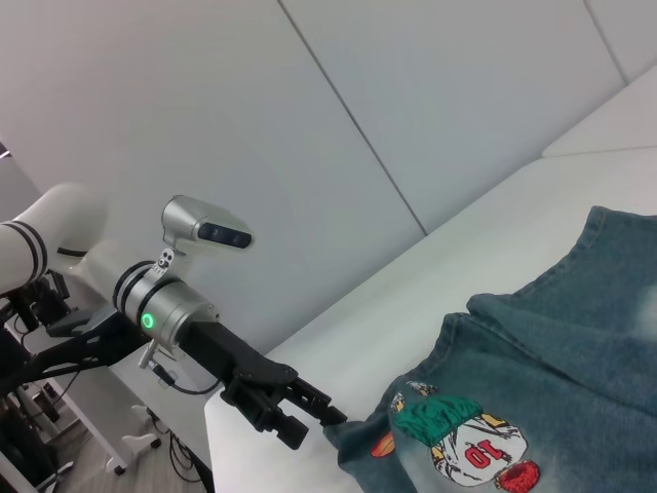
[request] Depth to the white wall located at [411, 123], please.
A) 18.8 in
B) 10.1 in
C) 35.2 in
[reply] C) 35.2 in
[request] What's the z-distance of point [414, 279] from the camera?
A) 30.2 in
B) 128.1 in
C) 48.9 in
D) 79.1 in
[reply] A) 30.2 in
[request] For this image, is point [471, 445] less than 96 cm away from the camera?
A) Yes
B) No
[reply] A) Yes
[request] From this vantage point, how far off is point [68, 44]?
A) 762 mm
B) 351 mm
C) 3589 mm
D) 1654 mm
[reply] A) 762 mm
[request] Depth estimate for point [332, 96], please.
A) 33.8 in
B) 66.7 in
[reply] A) 33.8 in
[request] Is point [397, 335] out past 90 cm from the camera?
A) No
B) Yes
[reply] A) No
